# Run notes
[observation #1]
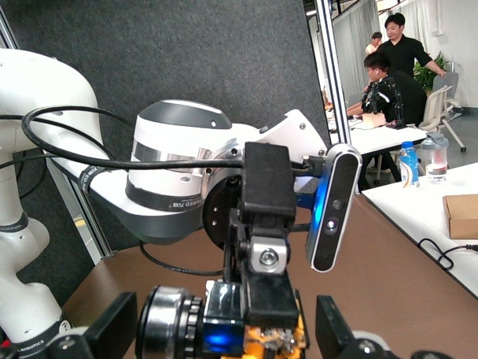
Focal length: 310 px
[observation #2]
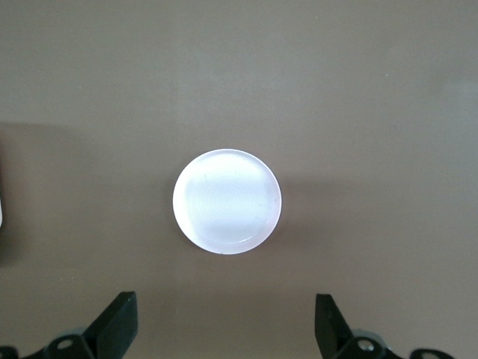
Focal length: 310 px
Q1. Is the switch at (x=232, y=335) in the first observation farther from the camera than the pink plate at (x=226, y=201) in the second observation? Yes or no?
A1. no

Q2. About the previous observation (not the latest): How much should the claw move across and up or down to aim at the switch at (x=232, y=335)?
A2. 0.2 cm to the right, 1.6 cm down

